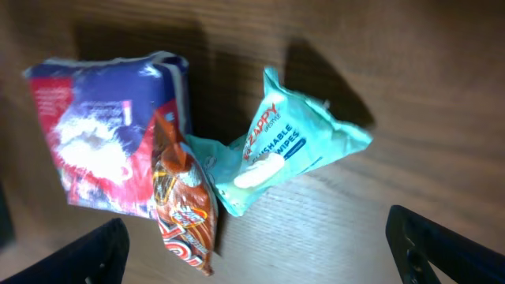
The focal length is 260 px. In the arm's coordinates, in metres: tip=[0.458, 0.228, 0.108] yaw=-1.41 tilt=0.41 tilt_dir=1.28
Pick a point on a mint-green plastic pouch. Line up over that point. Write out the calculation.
Mint-green plastic pouch: pixel (297, 139)
Going straight down, the gripper lands at: (294, 167)
Offset right in the image ~ 0.001 m
Offset up in the image ~ 0.019 m
Image right, in the arm's axes = (cos(yaw), sin(yaw)) = (cos(-1.41), sin(-1.41)) = (0.160, -0.987)
Image up, in the arm's axes = (-sin(yaw), cos(yaw)) = (0.987, 0.160)
Move = offset right * image right + offset up * image up = 0.001 * (0.160, -0.987) + 0.019 * (0.987, 0.160) = (0.019, 0.002) m
New position = tip + move = (0.458, 0.228) + (0.019, 0.002) = (0.477, 0.230) m
Length of the move = sqrt(0.019**2 + 0.002**2) = 0.019 m
Lined up before the move (within 0.02 m)? 0.019 < 0.02, so yes
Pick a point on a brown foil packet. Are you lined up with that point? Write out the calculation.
Brown foil packet: pixel (186, 206)
Going straight down, the gripper lands at: (294, 167)
Offset right in the image ~ -0.071 m
Offset up in the image ~ -0.033 m
Image right, in the arm's axes = (cos(yaw), sin(yaw)) = (cos(-1.41), sin(-1.41)) = (0.160, -0.987)
Image up, in the arm's axes = (-sin(yaw), cos(yaw)) = (0.987, 0.160)
Move = offset right * image right + offset up * image up = -0.071 * (0.160, -0.987) + (-0.033) * (0.987, 0.160) = (-0.044, 0.065) m
New position = tip + move = (0.458, 0.228) + (-0.044, 0.065) = (0.414, 0.293) m
Length of the move = sqrt((-0.044)**2 + 0.065**2) = 0.078 m
Lined up (within 0.02 m)? 0.078 >= 0.02, so no
